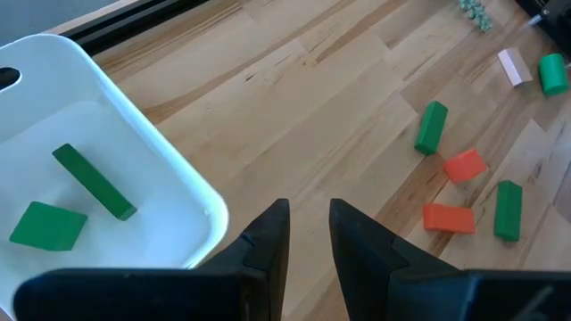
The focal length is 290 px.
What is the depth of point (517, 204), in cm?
37.5
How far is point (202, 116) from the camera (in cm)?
30.3
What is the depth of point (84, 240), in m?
0.241
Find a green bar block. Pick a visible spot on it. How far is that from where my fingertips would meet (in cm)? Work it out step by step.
Where the fingertips would meet: at (313, 213), depth ~ 11.0 cm
Green bar block: at (70, 159), depth ~ 23.8 cm
Ahead = object depth - fingertip depth = 23.8 - 11.0 = 12.8 cm
Right of the fingertips ~ -19.1 cm
Down from the fingertips ~ -2.2 cm
Straight-line distance = sqrt(ahead**2 + right**2 + down**2) = sqrt(12.8**2 + (-19.1)**2 + (-2.2)**2) = 23.1 cm
